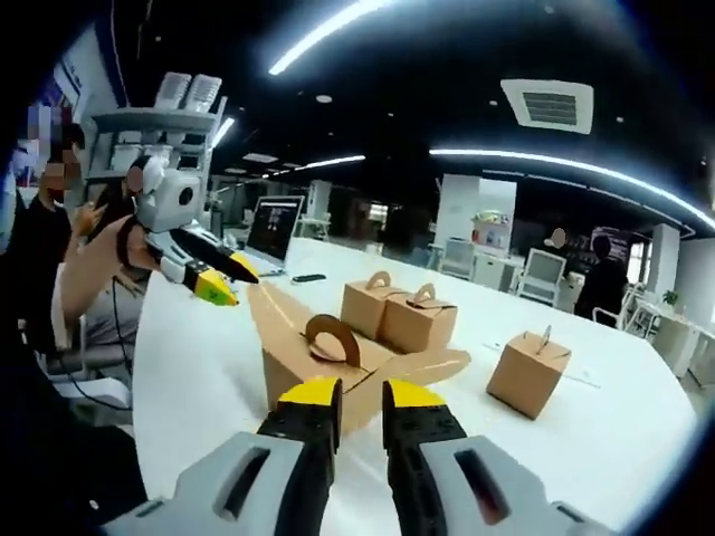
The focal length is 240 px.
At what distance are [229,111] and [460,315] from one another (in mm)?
4302

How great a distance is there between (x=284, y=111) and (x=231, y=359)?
152.99 inches

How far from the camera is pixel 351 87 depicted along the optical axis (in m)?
2.261

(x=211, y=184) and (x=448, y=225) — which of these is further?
(x=211, y=184)

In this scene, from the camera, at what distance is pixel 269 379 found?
8.29 inches

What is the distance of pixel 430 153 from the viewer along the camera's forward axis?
3.874m

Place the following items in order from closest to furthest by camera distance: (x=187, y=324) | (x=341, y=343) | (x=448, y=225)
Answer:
1. (x=341, y=343)
2. (x=187, y=324)
3. (x=448, y=225)

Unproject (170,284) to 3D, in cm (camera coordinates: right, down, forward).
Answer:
(-52.7, 4.1, 48.9)

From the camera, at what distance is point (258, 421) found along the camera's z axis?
0.639ft

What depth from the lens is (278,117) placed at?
319.7cm

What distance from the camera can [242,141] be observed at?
13.184 feet

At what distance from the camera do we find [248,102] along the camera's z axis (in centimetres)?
260.3

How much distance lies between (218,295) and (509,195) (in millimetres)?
4216

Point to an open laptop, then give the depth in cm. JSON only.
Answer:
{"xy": [274, 233], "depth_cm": 81.1}

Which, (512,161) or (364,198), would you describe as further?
(364,198)

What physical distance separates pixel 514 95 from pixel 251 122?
4016mm

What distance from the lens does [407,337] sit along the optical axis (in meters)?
0.377

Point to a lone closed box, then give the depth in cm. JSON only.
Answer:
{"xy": [531, 369], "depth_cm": 22.4}

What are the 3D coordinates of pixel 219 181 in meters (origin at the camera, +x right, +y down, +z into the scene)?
(-3.660, -2.256, 4.948)

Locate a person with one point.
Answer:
(39, 262)
